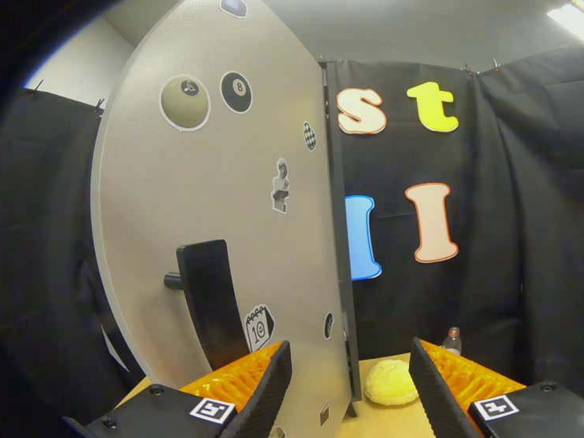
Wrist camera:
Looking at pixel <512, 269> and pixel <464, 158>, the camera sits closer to pixel <512, 269>.
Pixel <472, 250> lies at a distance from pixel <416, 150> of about 479 millimeters.
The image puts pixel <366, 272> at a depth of 825 millimeters.
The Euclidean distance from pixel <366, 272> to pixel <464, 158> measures 616 millimeters.
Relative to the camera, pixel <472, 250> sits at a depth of 766 millimeters.
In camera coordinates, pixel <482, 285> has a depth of 716 millimeters.
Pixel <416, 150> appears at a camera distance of 833 millimeters.
